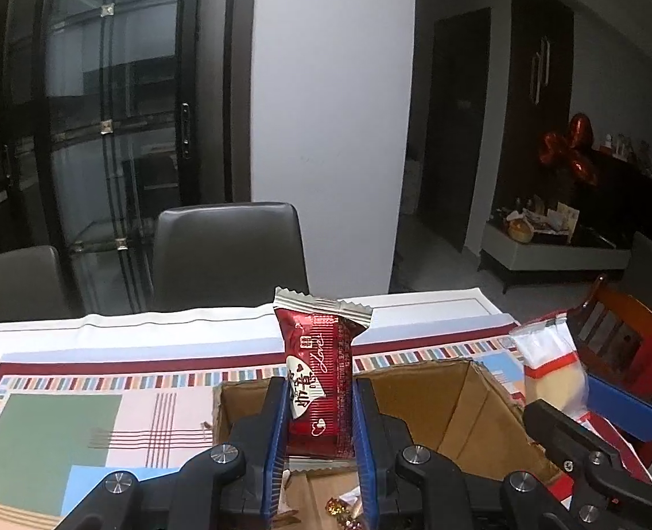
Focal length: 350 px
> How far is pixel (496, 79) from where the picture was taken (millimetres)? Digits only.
2133
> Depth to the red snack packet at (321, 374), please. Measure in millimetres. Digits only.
110
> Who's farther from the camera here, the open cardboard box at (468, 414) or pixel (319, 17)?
pixel (319, 17)
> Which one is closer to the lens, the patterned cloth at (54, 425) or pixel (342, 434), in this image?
pixel (342, 434)
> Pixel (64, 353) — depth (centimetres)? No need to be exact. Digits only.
47
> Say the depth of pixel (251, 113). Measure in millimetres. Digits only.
1149
